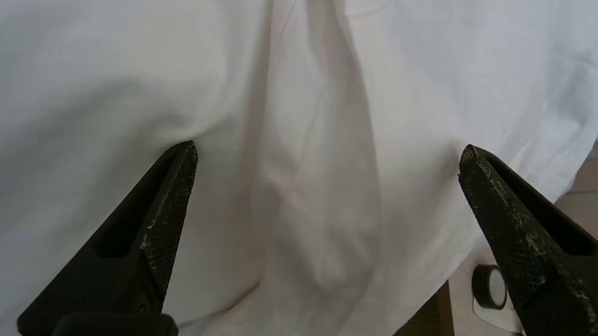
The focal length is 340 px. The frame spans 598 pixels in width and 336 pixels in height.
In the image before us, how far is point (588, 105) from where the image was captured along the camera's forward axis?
245 mm

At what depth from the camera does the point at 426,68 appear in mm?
136

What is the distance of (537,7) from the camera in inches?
6.81

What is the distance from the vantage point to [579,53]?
21.9cm

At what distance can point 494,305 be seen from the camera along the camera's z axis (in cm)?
43.5

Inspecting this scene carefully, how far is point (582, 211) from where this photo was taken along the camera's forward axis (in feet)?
2.424

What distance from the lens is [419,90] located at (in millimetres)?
135

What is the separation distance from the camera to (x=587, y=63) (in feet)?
0.741
